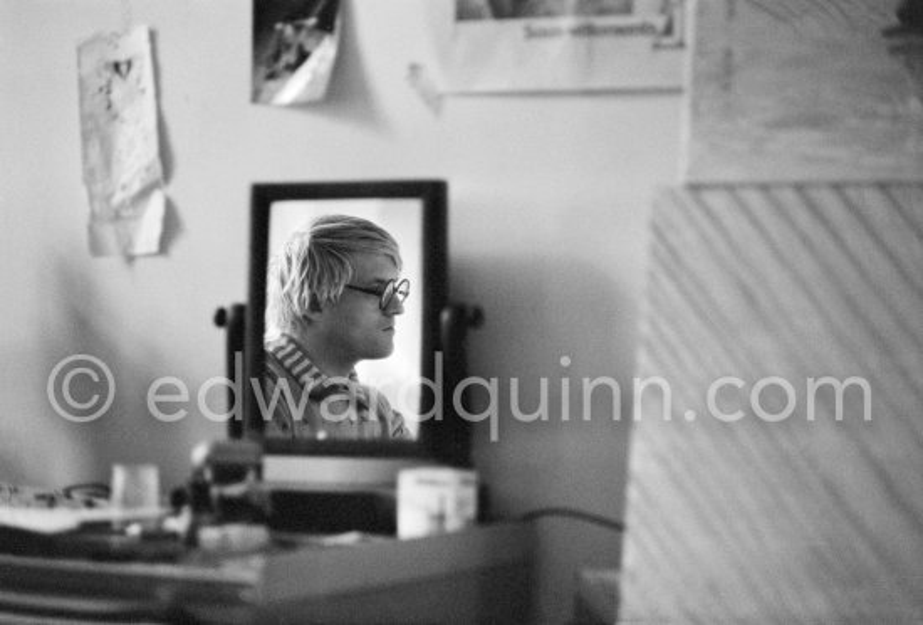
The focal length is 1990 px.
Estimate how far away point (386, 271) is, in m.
2.671
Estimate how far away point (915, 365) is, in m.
2.184
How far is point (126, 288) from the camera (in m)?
2.991
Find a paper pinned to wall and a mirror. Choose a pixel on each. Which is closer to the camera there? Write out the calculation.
Paper pinned to wall: at (121, 143), depth: about 300.4 cm
Mirror: at (411, 321), depth: about 265.3 cm
Comparison: 265.3 < 300.4
Closer: mirror
